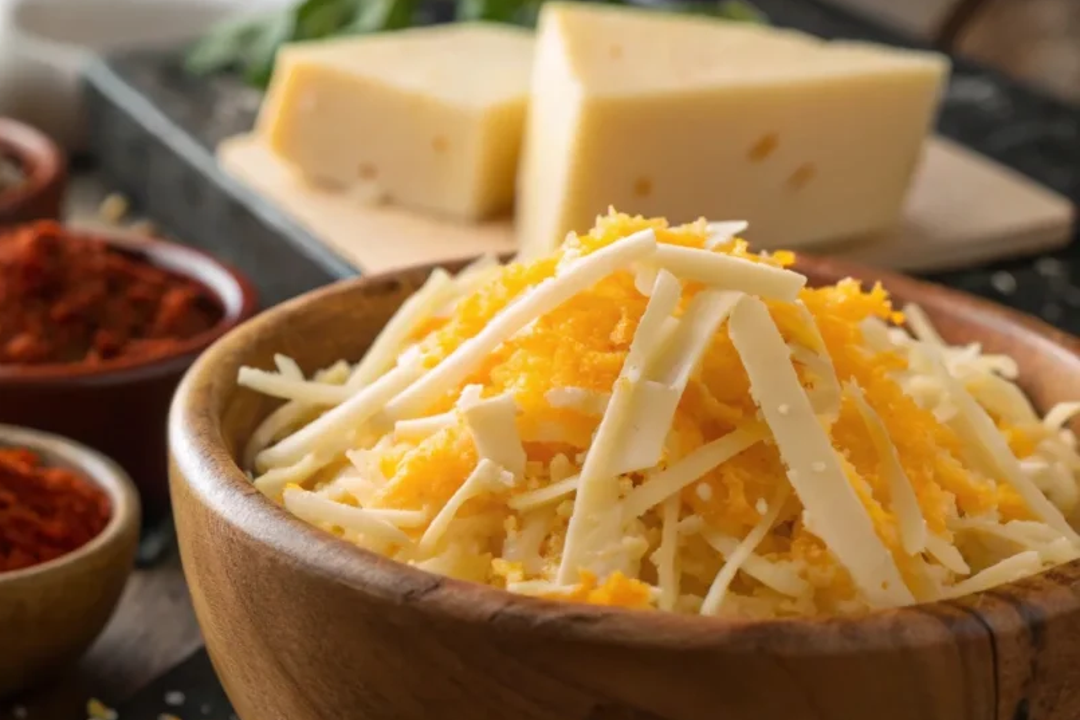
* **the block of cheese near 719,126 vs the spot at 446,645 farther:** The block of cheese near 719,126
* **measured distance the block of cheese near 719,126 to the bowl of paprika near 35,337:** 18.0 cm
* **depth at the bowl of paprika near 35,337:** 58.0 cm
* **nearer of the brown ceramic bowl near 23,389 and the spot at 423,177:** The brown ceramic bowl near 23,389
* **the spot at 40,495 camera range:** 52.2 cm
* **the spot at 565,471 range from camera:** 42.7 cm
